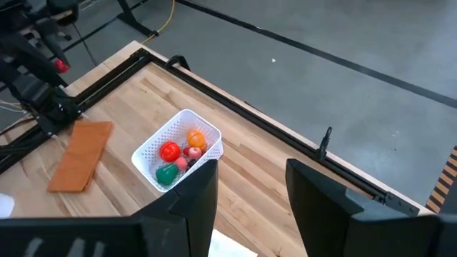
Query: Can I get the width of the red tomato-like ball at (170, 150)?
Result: 5.2 cm.
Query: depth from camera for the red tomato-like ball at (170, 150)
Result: 59.9 cm.
